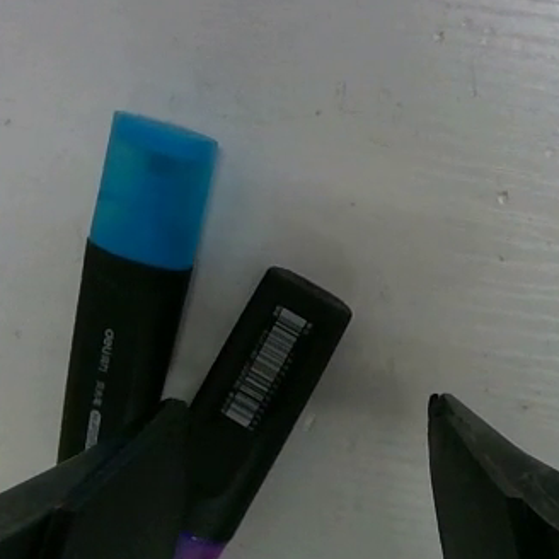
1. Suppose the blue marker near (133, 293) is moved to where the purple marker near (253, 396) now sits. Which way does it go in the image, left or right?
right
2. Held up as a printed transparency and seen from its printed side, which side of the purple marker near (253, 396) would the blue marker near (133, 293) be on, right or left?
left
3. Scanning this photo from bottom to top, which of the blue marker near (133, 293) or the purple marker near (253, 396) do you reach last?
the blue marker
